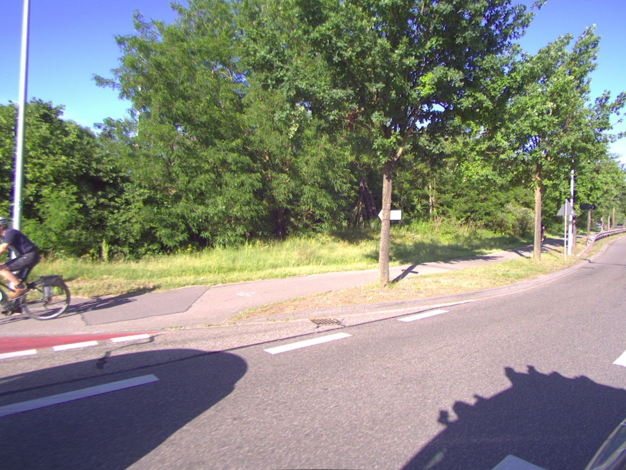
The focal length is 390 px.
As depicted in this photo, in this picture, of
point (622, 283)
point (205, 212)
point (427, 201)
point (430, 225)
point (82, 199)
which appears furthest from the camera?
point (427, 201)

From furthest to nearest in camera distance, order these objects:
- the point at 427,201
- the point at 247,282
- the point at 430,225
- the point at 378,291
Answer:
the point at 427,201 → the point at 430,225 → the point at 247,282 → the point at 378,291

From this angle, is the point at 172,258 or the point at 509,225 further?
the point at 509,225

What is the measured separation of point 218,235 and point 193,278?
225 inches

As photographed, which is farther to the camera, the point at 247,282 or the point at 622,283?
the point at 622,283

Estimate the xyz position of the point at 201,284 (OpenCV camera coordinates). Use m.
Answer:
(-2.93, 1.24, 10.29)

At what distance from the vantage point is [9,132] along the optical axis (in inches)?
510

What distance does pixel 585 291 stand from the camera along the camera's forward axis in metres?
9.88

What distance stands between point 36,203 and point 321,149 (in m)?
9.95

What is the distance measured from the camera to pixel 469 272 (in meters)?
12.1

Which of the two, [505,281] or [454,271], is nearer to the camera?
[505,281]

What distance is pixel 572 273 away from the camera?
13.8 m

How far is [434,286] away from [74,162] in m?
12.1

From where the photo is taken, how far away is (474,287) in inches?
385

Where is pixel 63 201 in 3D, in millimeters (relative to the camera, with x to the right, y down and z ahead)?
(-7785, -1021, 12271)

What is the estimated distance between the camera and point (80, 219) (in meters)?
12.4

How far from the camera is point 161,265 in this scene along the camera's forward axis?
12.1m

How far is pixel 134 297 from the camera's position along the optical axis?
8788 millimetres

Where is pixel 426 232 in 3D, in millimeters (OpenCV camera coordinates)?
(8466, -143, 28763)

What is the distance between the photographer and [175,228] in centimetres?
1549

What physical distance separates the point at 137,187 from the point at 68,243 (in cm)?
372

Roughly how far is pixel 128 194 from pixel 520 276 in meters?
13.8

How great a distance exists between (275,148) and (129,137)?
5919mm
